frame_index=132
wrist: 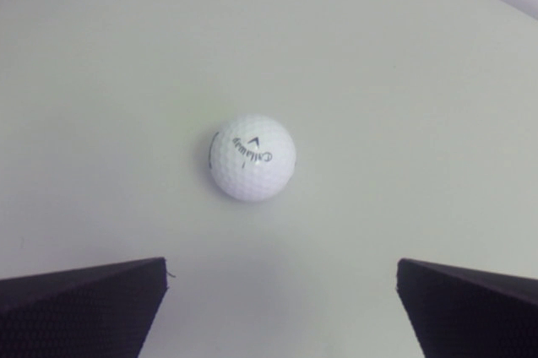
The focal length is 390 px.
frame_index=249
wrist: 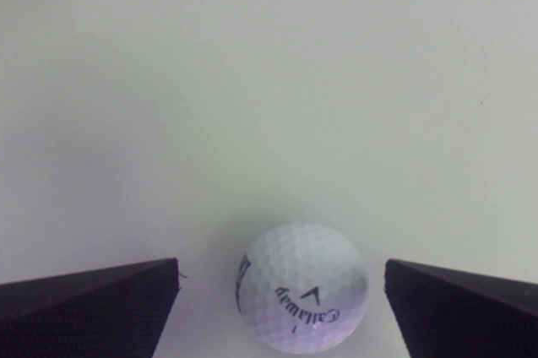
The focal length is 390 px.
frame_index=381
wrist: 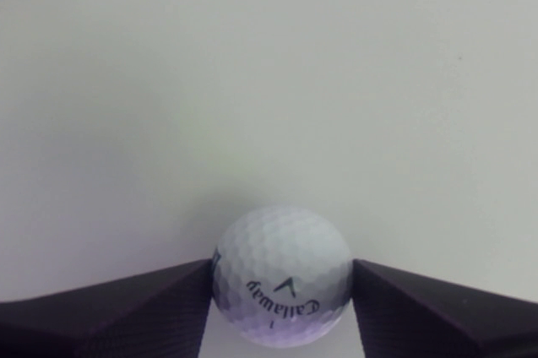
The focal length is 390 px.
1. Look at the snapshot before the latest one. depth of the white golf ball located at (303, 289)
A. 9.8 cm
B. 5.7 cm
A
